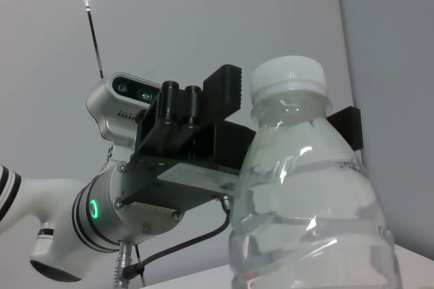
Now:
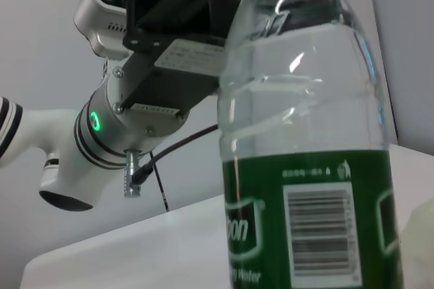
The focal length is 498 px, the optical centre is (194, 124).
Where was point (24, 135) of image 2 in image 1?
[21, 203]
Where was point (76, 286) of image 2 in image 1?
out of view
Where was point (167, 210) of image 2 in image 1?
[151, 281]
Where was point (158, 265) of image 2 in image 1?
out of view
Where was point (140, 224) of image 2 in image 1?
out of view
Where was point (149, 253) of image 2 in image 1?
out of view
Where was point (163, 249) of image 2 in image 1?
out of view
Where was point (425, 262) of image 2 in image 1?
out of view
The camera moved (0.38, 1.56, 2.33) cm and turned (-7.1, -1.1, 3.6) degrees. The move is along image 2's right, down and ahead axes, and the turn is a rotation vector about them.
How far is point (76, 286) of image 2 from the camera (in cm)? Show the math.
Same point in image 1: out of view, so can't triangulate
Depth by eye: about 60.7 cm
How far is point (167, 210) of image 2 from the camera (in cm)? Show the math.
Same point in image 1: (151, 281)
Lens distortion: small
Corrected for the turn = (151, 281) rotated by (7.1, 1.1, -3.6) degrees = (170, 217)
Shift in y = 217 - 210 = 7 px, too small to triangulate
Depth by eye: about 77.9 cm
